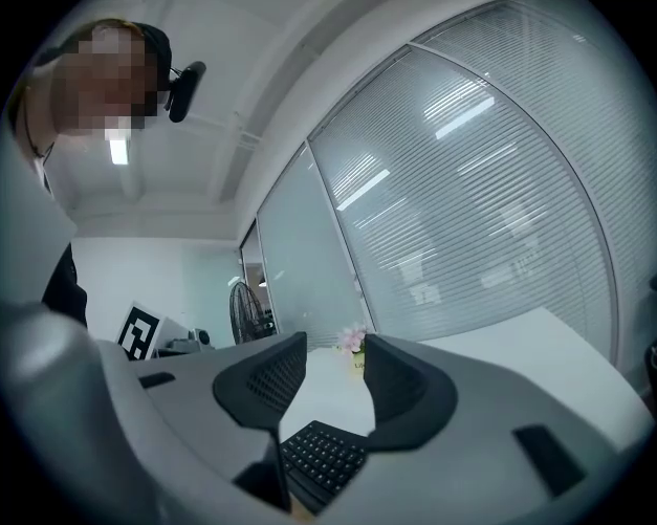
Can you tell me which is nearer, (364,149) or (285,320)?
(364,149)

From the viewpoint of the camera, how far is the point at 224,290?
2.098m

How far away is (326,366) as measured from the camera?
680mm

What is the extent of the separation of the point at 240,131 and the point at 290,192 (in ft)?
4.702

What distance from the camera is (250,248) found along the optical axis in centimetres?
215.7

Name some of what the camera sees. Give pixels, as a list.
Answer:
- keyboard (322, 459)

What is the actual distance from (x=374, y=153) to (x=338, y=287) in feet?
2.607

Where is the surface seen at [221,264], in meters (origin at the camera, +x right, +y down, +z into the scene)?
(-1.651, 0.040, 2.202)

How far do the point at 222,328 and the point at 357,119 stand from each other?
273.1 cm

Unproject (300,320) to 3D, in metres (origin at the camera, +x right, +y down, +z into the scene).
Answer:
(-0.227, 0.462, 1.226)

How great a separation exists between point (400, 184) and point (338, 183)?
40.7 cm

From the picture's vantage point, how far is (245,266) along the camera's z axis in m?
2.322

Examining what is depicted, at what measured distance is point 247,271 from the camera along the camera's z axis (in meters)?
2.284

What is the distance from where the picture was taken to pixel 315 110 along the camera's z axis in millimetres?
1021

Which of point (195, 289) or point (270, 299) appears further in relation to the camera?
point (195, 289)

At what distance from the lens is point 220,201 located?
2548 mm

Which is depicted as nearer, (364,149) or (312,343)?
(364,149)

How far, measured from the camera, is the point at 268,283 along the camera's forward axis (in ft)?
5.236
